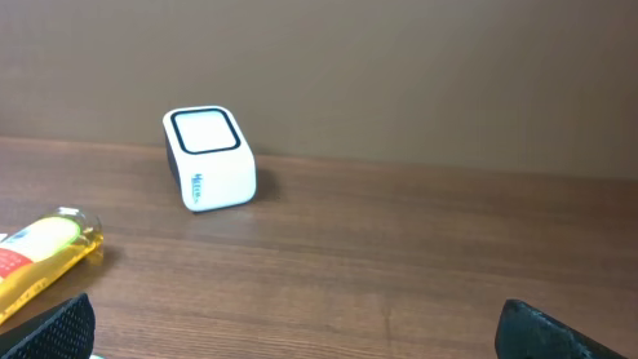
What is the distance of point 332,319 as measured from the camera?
1.141 feet

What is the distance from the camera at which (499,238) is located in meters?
0.47

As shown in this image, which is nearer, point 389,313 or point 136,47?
point 389,313

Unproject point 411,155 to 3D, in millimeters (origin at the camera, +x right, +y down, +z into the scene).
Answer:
(135, -36, 626)

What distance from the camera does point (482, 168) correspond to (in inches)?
24.92

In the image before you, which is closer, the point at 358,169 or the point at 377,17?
the point at 377,17

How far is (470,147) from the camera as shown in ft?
2.02

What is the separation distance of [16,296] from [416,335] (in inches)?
12.33

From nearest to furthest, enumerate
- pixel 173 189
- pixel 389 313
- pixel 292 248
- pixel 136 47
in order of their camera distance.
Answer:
1. pixel 389 313
2. pixel 292 248
3. pixel 173 189
4. pixel 136 47

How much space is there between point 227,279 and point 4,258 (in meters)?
0.18

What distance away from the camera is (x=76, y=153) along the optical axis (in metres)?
0.59

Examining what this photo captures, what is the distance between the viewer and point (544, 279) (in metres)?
0.42

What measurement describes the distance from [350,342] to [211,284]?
132 millimetres

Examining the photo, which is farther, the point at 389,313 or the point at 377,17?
the point at 377,17

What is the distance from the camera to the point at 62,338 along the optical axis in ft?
0.27

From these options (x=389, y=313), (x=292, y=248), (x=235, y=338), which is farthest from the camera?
(x=292, y=248)

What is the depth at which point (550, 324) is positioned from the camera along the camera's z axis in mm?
81

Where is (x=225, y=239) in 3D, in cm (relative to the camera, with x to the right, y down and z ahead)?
(-9.8, 6.2, 43.4)

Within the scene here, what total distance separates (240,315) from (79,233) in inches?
6.48

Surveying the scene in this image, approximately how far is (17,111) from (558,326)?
2.454ft

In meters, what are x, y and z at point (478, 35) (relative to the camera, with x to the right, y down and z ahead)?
(0.204, -0.185, 0.541)

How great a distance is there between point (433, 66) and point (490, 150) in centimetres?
15.5

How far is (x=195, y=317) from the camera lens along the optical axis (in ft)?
1.10
